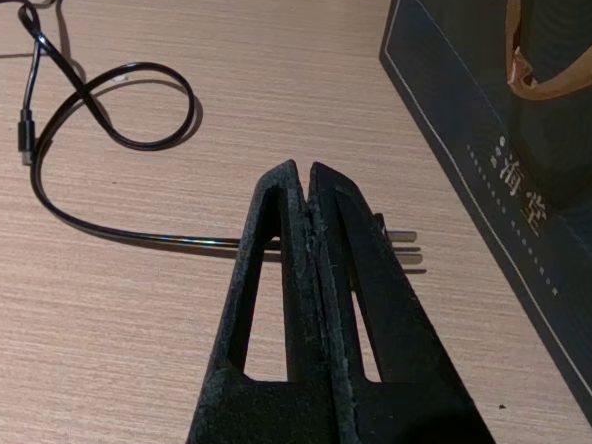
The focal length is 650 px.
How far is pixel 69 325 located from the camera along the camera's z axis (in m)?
0.264

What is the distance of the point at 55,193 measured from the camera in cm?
31.6

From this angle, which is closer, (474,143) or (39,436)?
(39,436)

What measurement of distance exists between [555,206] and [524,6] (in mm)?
79

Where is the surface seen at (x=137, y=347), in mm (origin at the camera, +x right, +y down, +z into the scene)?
(-65, 51, 261)

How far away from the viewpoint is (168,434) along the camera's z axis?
0.236 metres

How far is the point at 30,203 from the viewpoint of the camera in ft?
1.017

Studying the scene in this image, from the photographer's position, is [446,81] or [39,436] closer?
[39,436]

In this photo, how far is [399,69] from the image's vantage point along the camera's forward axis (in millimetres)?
386

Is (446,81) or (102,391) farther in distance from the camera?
(446,81)

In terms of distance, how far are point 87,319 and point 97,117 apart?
13.3 centimetres

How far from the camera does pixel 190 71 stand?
39.3cm

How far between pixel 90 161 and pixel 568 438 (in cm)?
25.4

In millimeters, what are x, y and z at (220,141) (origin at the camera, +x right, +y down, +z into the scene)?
(-42, -44, 352)

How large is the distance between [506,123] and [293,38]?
18.3 cm

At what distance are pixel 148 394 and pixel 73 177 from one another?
5.17 inches

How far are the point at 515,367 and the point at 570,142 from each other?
94 mm

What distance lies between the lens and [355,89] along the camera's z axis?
0.389 metres

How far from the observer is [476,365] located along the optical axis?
273mm

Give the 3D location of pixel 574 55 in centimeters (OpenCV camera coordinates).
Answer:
(9.8, -5.9, 23.2)

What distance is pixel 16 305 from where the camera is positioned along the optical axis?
0.882 ft
